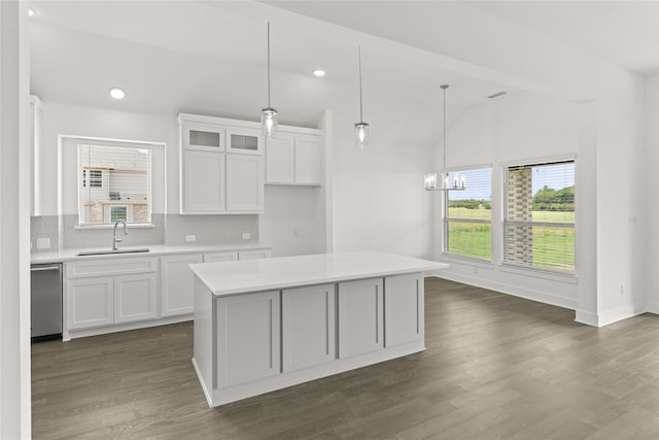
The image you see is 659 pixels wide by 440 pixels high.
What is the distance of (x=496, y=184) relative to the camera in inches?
228

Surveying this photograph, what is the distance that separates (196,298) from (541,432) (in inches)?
101

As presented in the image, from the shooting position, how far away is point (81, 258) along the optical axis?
378 centimetres

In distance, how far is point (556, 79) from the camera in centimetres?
354

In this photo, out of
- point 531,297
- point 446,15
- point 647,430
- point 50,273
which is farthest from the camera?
point 531,297

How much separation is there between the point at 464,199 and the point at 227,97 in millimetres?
4344

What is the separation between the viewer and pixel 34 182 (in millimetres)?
3934

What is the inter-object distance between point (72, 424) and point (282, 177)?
3550mm

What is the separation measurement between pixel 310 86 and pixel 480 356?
3688mm

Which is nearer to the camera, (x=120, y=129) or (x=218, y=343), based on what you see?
(x=218, y=343)

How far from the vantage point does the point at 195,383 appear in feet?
9.09

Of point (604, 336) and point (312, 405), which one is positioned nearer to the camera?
point (312, 405)

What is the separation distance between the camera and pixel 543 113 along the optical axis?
16.7 ft

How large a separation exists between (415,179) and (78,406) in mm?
5843

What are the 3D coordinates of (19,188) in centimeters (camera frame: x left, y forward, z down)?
(91, 107, -9)

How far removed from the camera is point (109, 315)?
3912 mm

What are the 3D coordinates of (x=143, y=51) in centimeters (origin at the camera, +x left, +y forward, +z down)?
(191, 374, -174)

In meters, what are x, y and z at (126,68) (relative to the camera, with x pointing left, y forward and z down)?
(2.19, 3.92, -1.63)

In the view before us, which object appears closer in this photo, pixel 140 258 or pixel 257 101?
pixel 140 258

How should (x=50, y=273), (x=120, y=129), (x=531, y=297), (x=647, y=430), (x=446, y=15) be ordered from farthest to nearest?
1. (x=531, y=297)
2. (x=120, y=129)
3. (x=50, y=273)
4. (x=446, y=15)
5. (x=647, y=430)

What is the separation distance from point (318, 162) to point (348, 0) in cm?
309

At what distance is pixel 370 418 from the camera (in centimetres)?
230

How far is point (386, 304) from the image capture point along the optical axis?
3.11 m
